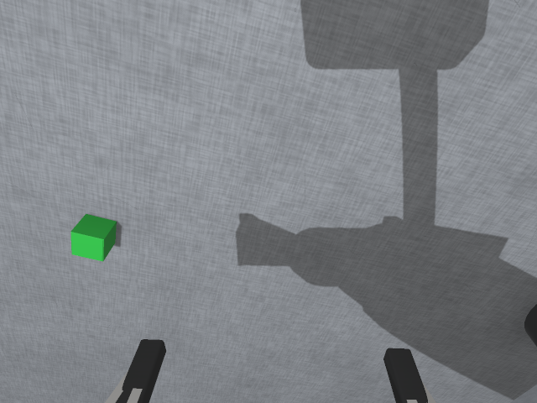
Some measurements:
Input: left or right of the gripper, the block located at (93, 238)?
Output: left
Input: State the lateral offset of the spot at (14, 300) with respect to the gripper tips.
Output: left 22.9 centimeters
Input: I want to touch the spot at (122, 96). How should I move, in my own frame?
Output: left 8.8 centimeters; up 6.3 centimeters; forward 11.0 centimeters
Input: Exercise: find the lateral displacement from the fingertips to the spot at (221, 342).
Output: left 5.2 centimeters
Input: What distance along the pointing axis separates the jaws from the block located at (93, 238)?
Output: 9.1 centimeters
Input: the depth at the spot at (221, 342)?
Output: 30.9 centimeters
